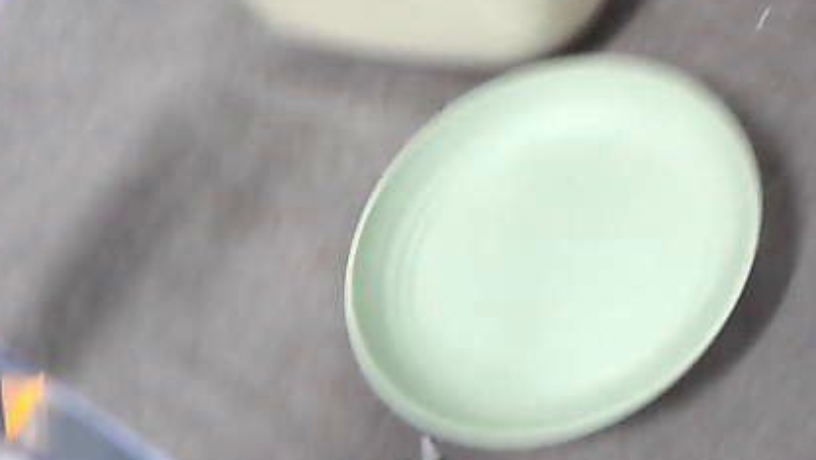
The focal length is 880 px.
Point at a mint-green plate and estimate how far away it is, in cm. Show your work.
Pixel: (560, 249)
Edge pixels: (393, 411), (711, 92)
Apparent size = √((711 − 393)² + (411 − 92)²) = 450 px
Actual size ≈ 19.9 cm
Depth = focal length × actual size / apparent size = 880 × 19.9 / 450 = 38.9 cm
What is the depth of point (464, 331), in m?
0.428
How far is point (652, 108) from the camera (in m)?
0.411
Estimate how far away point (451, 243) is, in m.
0.454
